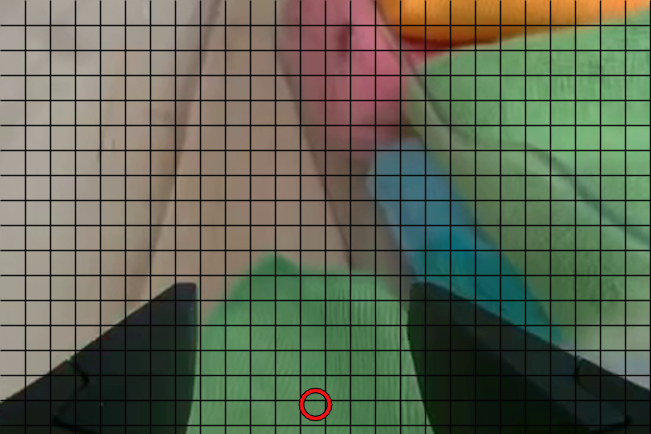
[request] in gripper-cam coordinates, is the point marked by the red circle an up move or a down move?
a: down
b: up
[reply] a: down
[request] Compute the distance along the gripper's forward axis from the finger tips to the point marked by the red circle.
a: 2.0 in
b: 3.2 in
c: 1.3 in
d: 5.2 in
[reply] a: 2.0 in
